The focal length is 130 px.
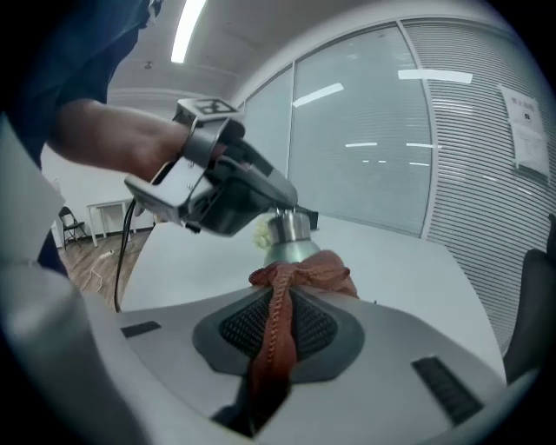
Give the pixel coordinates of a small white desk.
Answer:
[106,205]

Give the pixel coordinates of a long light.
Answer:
(187,30)

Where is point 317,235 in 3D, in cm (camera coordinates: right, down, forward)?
(14.8, 6.0, 50.5)

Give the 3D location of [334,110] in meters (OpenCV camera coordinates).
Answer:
(0.400, -0.816, 0.766)

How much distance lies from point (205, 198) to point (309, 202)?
1.005 meters

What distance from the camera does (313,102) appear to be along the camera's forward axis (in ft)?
2.858

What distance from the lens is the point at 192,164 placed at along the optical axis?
105 mm

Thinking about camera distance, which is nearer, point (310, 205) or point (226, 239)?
point (226, 239)

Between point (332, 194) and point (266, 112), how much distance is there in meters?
1.309

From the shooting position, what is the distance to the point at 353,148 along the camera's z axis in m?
0.736

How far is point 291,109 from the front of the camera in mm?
1047

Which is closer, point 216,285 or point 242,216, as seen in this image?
point 242,216

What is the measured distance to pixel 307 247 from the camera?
0.149 metres

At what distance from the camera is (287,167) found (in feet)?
3.922

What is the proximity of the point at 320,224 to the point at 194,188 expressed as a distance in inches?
25.34

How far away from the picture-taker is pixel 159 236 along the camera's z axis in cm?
37.0

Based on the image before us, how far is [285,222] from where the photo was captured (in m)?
0.156

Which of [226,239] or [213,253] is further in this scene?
[226,239]

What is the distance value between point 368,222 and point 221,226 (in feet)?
2.797
